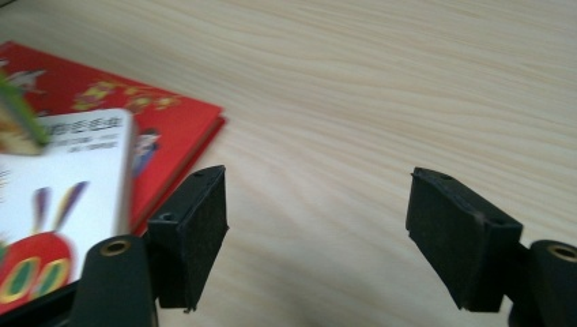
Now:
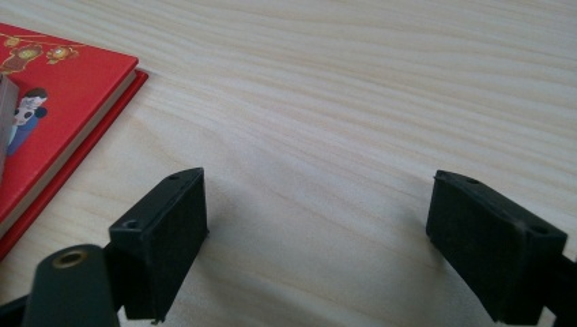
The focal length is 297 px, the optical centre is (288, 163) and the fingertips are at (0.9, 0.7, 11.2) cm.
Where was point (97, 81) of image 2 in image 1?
[194, 124]
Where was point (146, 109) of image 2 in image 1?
[226, 147]
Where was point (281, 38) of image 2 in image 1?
[330, 96]
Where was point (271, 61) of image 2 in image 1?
[322, 115]
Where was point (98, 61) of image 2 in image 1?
[193, 109]
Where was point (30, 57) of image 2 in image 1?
[144, 104]
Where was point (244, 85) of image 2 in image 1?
[301, 132]
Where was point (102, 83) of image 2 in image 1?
[198, 126]
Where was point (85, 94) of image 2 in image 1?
[185, 134]
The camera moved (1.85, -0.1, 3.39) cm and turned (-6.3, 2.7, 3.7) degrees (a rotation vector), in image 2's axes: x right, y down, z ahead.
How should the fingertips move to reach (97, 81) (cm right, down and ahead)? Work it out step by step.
Same point in image 1: (194, 124)
Lens distortion: small
Corrected for the turn = (194, 124) rotated by (6.3, -2.7, -3.7) degrees = (173, 96)
Parallax in x = 173 - 97 = 76 px
Pixels from centre = 173 - 288 = -115 px
Depth = (focal length × move right - pixels from centre × move ahead) / parallax = (297 × 1.85 - (-115) × 3.39) / 76 = (549.45 - (-389.85)) / 76 = 939.3 / 76 = 12.4 cm
Right of the camera = (x - centre x) × depth / focal length = (97 - 288) × 12.4 / 297 = -8.0 cm
Down from the camera = (y - centre y) × depth / focal length = (81 - 163) × 12.4 / 297 = -3.4 cm
Offset = (right, down, depth) - fingertips = (-8.0, -3.4, 12.4) - (0.9, 0.7, 11.2) = (-8.9, -4.1, 1.2) cm
Is that point where the fingertips would close? no
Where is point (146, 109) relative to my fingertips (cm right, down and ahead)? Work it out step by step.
Same point in image 1: (226, 147)
Lens distortion: small
Corrected for the turn = (226, 147) rotated by (6.3, -2.7, -3.7) degrees = (208, 118)
Parallax in x = 208 - 146 = 62 px
Pixels from centre = 208 - 288 = -80 px
Depth = (focal length × move right - pixels from centre × move ahead) / parallax = (297 × 1.85 - (-80) × 3.39) / 62 = (549.45 - (-271.2)) / 62 = 820.65 / 62 = 13.2 cm
Right of the camera = (x - centre x) × depth / focal length = (146 - 288) × 13.2 / 297 = -6.3 cm
Down from the camera = (y - centre y) × depth / focal length = (109 - 163) × 13.2 / 297 = -2.4 cm
Offset = (right, down, depth) - fingertips = (-6.3, -2.4, 13.2) - (0.9, 0.7, 11.2) = (-7.2, -3.1, 2.0) cm
Is that point where the fingertips would close? no
